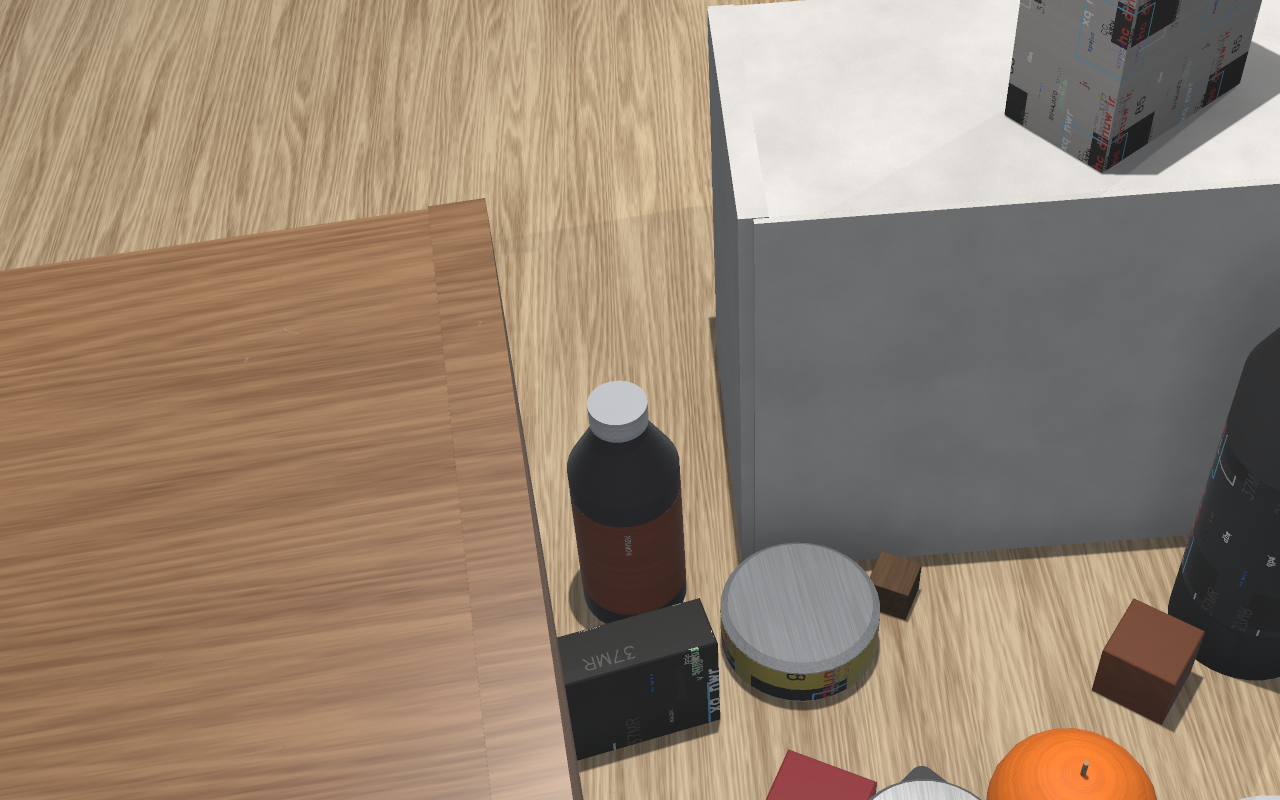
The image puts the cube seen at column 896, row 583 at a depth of 869 mm.
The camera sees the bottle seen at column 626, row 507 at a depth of 807 mm.
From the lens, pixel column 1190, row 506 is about 890 mm away.
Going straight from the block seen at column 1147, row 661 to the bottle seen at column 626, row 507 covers 275 mm.
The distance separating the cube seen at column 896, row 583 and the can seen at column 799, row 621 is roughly 64 mm.
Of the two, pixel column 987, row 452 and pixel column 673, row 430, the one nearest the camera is pixel column 987, row 452.
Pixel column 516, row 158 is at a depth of 1175 mm.
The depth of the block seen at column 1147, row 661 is 809 mm.
